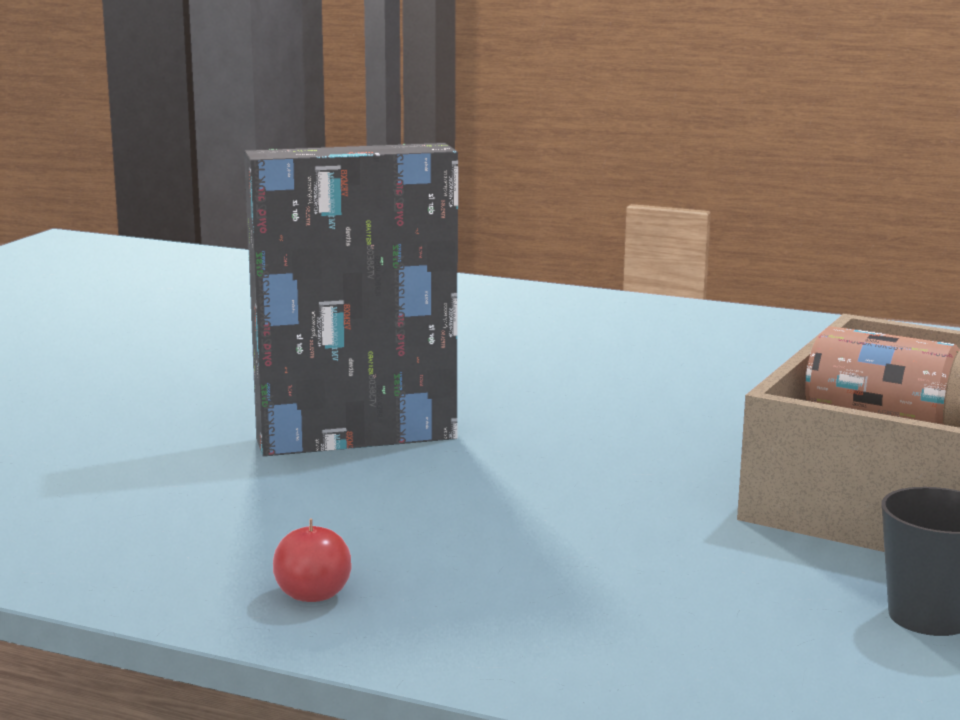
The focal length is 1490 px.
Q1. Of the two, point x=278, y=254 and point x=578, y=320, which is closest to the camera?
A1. Point x=278, y=254

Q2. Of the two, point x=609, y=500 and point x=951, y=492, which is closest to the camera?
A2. Point x=951, y=492

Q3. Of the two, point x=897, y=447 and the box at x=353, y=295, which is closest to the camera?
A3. Point x=897, y=447

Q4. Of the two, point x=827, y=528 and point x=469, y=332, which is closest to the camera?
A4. Point x=827, y=528

